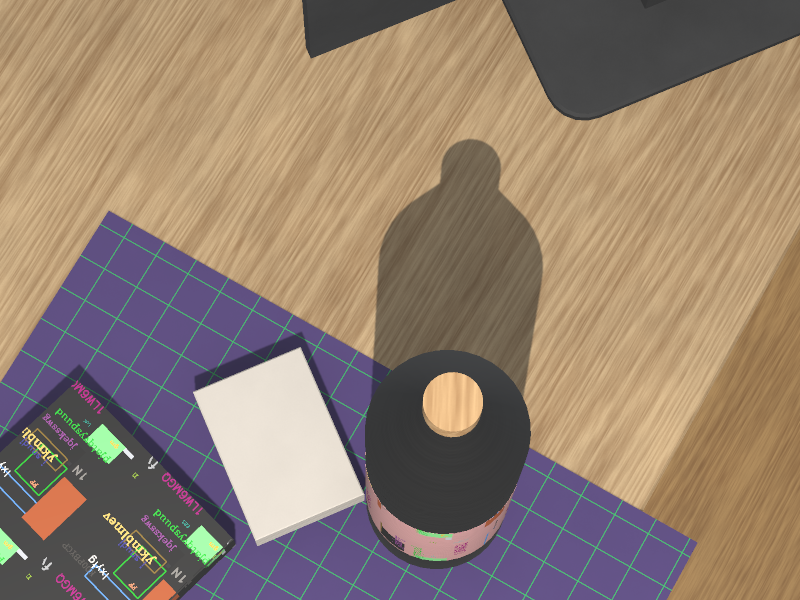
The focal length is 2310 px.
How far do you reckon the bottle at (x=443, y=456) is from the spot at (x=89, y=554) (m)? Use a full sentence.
Measured in 3D, the distance from the bottle at (x=443, y=456) to the spot at (x=89, y=554) is 0.33 m.
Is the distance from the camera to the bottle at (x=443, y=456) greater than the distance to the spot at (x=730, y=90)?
no
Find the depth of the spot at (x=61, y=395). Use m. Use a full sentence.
The range from the camera to the spot at (x=61, y=395) is 1.44 m.
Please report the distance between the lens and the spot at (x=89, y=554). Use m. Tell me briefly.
The depth of the spot at (x=89, y=554) is 1.41 m.
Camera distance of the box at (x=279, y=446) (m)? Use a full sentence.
Looking through the camera, the box at (x=279, y=446) is about 1.43 m away.
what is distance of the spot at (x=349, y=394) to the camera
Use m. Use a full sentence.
The range from the camera to the spot at (x=349, y=394) is 1.47 m.
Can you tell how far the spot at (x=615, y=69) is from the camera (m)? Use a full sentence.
From the look of it, the spot at (x=615, y=69) is 1.51 m from the camera.
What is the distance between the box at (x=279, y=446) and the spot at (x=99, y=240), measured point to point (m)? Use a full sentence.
The Euclidean distance from the box at (x=279, y=446) to the spot at (x=99, y=240) measures 0.18 m.
